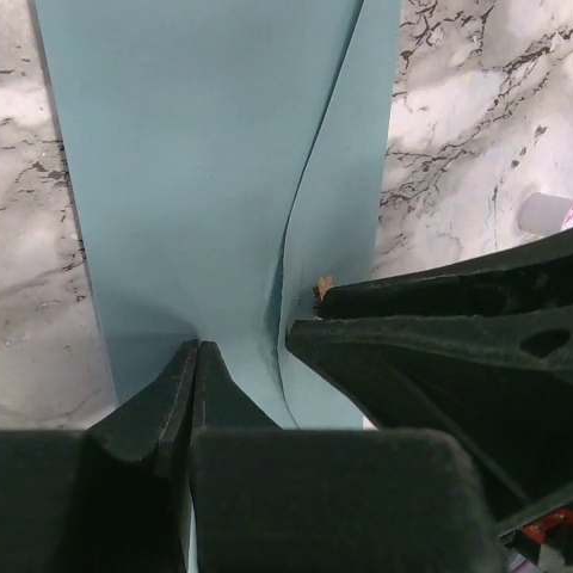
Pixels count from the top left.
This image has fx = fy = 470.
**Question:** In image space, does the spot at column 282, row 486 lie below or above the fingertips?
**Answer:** In the photo, the spot at column 282, row 486 is below the fingertips.

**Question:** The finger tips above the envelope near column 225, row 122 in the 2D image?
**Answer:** No.

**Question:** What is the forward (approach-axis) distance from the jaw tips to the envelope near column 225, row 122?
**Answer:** Only counting the approach direction, the envelope is forward of the fingertip plane by 38 mm.

